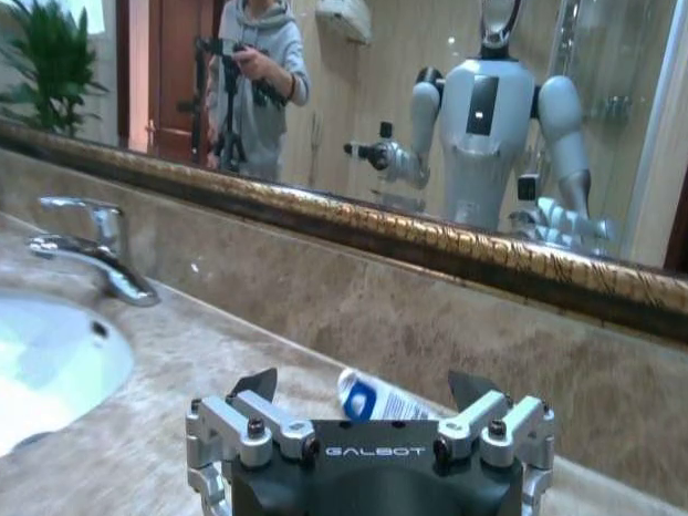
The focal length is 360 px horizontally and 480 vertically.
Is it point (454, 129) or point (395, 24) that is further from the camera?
point (395, 24)

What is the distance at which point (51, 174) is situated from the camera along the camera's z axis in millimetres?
812

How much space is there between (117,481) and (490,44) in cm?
122.1

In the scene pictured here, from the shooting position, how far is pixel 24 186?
861 millimetres

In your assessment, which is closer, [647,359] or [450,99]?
[647,359]

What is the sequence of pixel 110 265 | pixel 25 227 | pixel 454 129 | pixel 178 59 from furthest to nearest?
pixel 178 59, pixel 454 129, pixel 25 227, pixel 110 265

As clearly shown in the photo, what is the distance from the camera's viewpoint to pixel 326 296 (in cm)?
52.3

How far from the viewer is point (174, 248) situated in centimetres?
65.6

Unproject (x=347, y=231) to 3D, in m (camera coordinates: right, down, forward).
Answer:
(0.005, -0.027, 0.496)

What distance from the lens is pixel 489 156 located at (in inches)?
44.57

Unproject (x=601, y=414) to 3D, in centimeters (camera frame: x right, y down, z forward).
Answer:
(27.8, 12.7, 38.6)

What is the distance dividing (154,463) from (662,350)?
499mm

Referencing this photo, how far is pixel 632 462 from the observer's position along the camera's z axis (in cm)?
37.8

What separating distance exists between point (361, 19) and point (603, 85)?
1.504m

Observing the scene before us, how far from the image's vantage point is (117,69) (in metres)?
1.582

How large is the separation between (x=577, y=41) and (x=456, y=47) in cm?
77.2

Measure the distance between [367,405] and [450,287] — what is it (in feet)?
0.488

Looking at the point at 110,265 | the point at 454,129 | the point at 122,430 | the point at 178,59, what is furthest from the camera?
the point at 178,59

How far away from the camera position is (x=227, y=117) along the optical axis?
1.558 m

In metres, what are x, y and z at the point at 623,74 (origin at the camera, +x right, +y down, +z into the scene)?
(1.586, -0.779, 2.042)

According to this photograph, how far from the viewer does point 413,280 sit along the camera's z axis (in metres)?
0.465

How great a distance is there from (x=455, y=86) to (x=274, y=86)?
2.236 feet

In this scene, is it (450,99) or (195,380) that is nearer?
(195,380)
